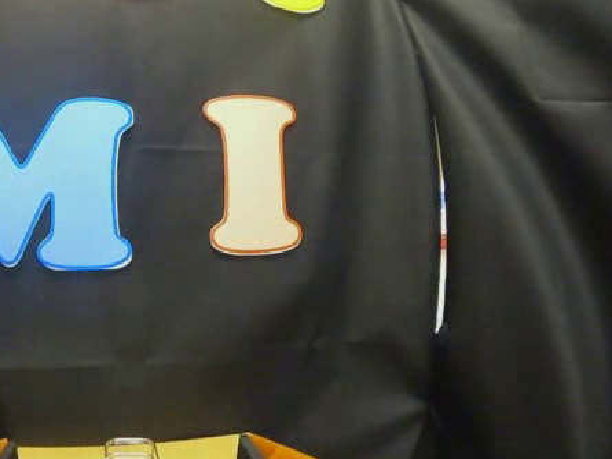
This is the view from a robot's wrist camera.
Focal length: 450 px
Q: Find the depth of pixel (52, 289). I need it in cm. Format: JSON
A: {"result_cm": 54.5}
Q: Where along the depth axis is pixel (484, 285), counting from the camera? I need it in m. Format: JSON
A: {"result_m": 0.791}
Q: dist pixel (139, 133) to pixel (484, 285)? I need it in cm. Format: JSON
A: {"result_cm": 67.5}
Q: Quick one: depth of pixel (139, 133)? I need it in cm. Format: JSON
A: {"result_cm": 60.4}
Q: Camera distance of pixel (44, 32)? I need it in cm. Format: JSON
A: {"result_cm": 51.6}
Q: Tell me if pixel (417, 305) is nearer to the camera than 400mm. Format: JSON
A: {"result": false}
